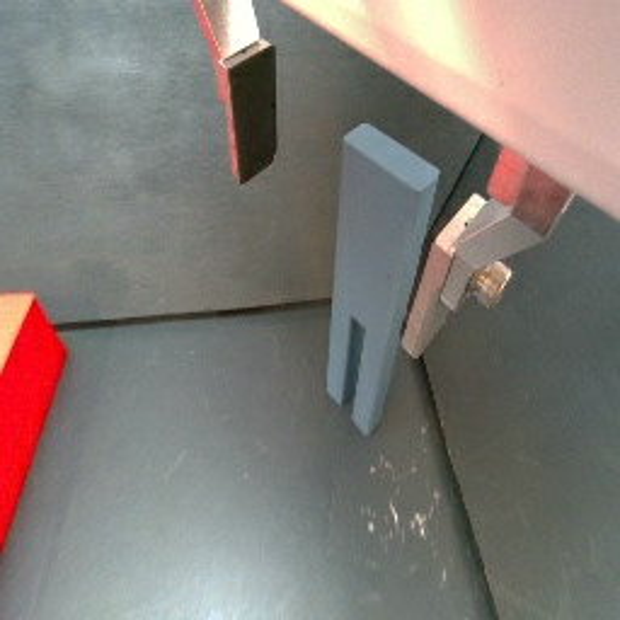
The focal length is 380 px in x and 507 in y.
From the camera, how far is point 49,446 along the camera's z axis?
253 mm

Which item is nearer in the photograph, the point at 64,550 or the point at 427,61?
the point at 427,61

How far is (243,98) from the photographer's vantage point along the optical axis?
120 mm

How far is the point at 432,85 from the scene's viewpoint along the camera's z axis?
7.4 cm

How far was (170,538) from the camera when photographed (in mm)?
224

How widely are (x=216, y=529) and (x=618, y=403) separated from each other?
22.2 cm

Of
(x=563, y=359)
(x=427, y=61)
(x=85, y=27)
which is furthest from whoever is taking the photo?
(x=85, y=27)

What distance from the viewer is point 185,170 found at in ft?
0.945

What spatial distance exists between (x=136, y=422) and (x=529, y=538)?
0.244 meters

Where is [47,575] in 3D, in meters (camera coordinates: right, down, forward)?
(-0.146, 0.112, 0.215)

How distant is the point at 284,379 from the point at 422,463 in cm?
10.4

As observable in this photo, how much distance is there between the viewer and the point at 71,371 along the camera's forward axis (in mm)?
282

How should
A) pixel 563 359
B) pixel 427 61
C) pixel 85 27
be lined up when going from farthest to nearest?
pixel 85 27 → pixel 563 359 → pixel 427 61

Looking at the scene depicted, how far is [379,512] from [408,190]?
0.153m

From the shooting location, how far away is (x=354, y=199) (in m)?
0.173

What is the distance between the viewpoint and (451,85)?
7.2 cm

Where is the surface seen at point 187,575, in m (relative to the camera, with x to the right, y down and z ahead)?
(-0.065, 0.112, 0.214)

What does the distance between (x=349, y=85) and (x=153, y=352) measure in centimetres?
21.4

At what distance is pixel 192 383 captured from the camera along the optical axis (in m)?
0.277

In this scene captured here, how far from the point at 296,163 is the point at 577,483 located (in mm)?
232

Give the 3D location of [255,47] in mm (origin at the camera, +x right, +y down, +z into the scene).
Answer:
(-14, -61, 115)

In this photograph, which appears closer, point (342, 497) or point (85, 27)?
point (342, 497)

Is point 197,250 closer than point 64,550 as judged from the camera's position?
No
